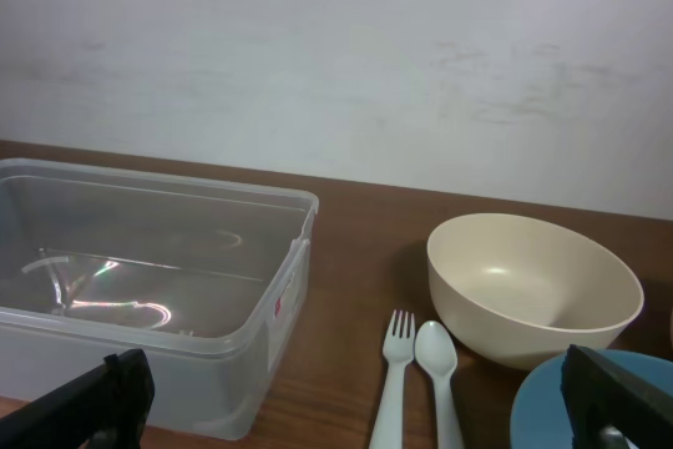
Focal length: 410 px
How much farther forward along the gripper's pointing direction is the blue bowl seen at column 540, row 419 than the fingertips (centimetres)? 8.9 centimetres
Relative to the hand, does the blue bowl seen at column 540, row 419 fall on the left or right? Right
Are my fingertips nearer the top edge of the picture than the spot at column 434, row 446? Yes
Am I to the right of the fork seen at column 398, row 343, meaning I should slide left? No
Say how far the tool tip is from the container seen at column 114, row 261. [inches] 15.8 inches
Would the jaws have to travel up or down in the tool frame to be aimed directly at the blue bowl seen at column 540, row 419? Down
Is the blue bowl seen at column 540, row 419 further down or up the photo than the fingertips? Down
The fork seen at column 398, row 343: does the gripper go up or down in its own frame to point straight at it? Down
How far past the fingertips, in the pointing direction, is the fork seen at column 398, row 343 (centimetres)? 18.6 centimetres
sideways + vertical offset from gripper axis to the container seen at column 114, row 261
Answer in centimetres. Left: 24.3 centimetres, then down: 13.8 centimetres
